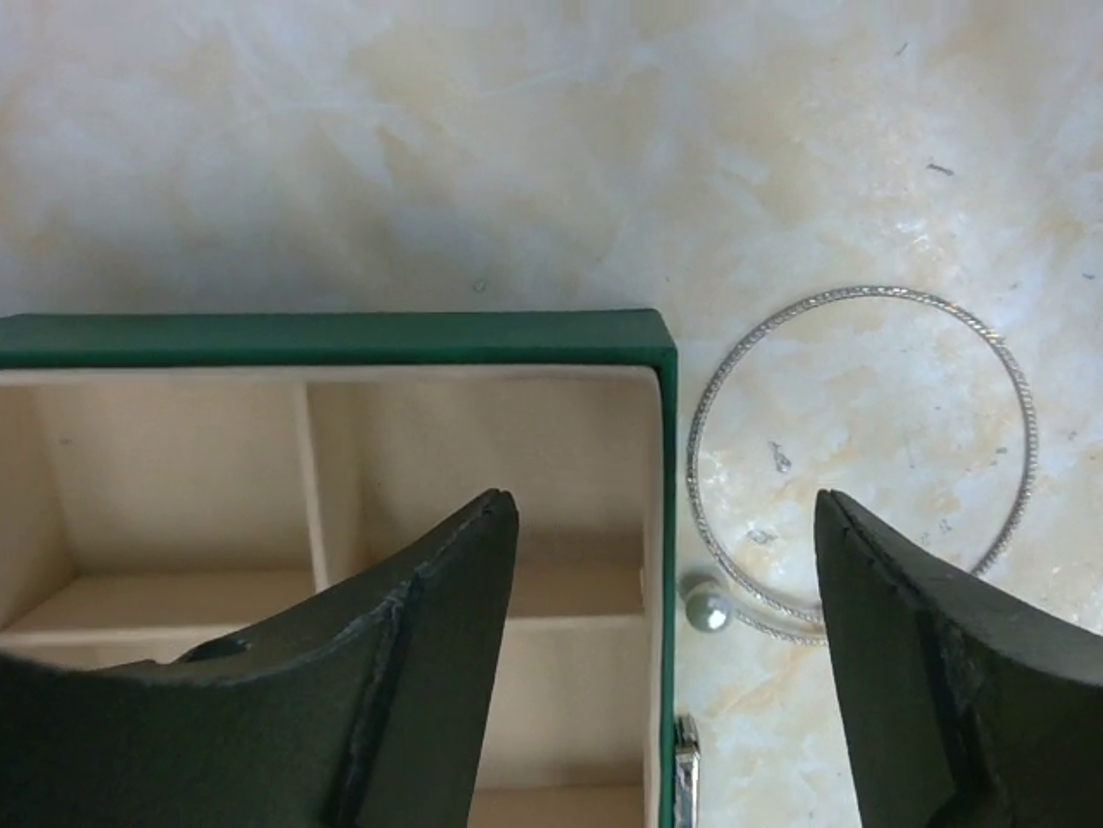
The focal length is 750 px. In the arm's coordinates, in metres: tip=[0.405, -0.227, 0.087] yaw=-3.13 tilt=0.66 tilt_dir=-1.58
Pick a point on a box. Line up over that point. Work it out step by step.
Box: pixel (181, 464)
Spot straight below the gripper: (663, 501)
Offset right in the picture ≈ -0.135 m
Offset up in the picture ≈ -0.008 m (measured in the arm's xy plane; from this camera angle, the point appears above the landing spot)
Picture right, in the arm's axes = (cos(yaw), sin(yaw)) = (cos(-3.13), sin(-3.13)) = (-1.000, -0.012)
Picture up, in the arm's axes = (-sin(yaw), cos(yaw)) = (0.012, -1.000)
Move = offset right × picture right + offset up × picture up = -0.135 × (-1.000, -0.012) + (-0.008) × (0.012, -1.000) = (0.135, 0.010) m
Target = tip + move = (0.405, -0.227) + (0.135, 0.010) = (0.540, -0.217) m
Length of the move = √(0.135² + 0.010²) = 0.135 m
Lined up already (within 0.02 m)? 0.135 ≥ 0.02, so no
